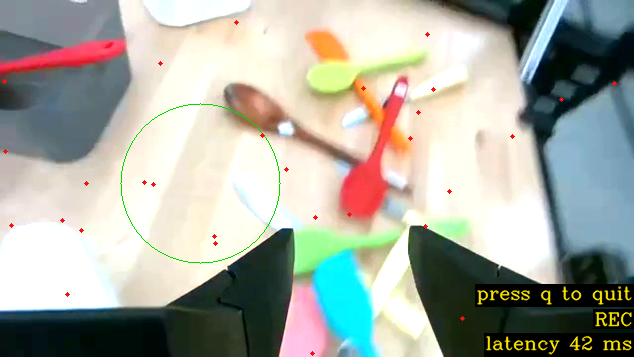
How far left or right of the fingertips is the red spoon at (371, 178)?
right: 4.1 centimeters

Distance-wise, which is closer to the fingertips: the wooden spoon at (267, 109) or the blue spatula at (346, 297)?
the blue spatula

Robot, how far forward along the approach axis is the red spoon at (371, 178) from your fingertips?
about 20.7 centimeters

